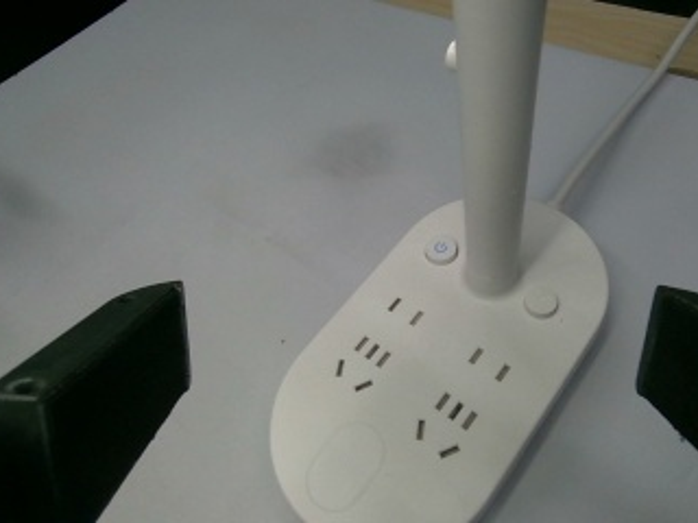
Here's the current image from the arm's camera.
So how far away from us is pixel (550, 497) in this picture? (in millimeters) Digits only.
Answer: 188
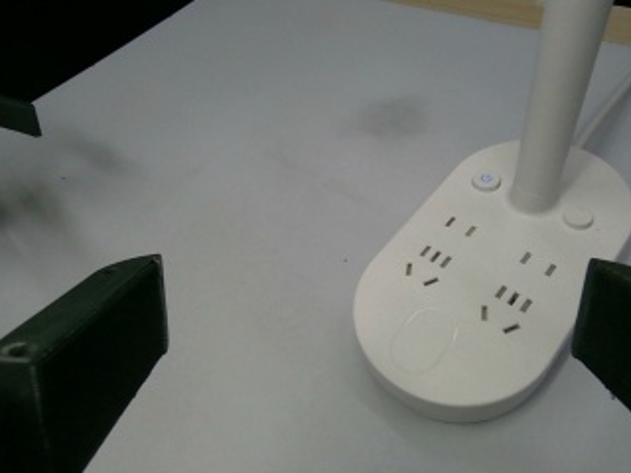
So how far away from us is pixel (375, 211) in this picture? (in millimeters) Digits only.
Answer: 294
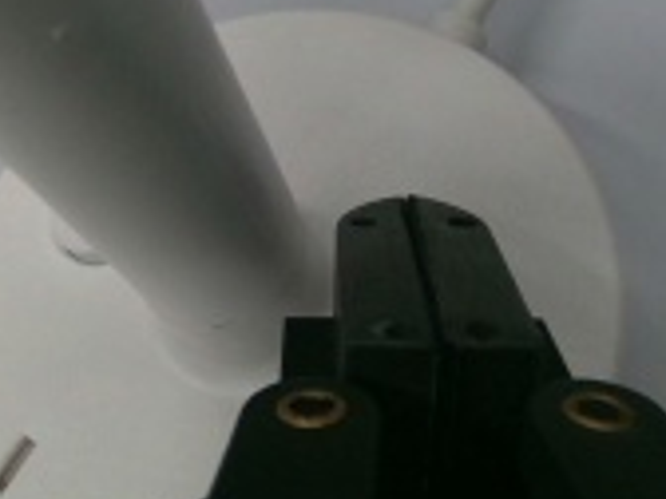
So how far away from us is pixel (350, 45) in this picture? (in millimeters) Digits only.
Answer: 137
